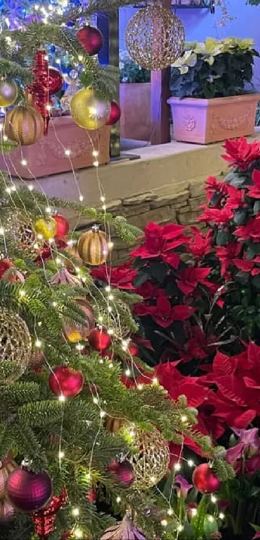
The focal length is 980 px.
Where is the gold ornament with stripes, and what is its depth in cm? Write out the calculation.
Position in the image: (24, 125)
Opposite edges: (12, 109), (35, 141)
Size in pixels = sqrt((35 - 12)^2 + (141 - 109)^2) = 39 px
True size ≈ 7.9 cm
Depth = focal length * true size / size in pixels = 980 * 7.9 / 39 = 198.5 cm
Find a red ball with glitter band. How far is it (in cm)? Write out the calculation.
Position in the image: (28, 489)
Opposite edges: (6, 484), (50, 495)
Size in pixels = sqrt((50 - 6)^2 + (495 - 484)^2) = 45 px
True size ≈ 7.6 cm
Depth = focal length * true size / size in pixels = 980 * 7.6 / 45 = 165.5 cm
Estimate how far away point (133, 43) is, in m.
2.868
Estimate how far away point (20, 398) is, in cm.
170.9
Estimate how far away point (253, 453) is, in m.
2.321
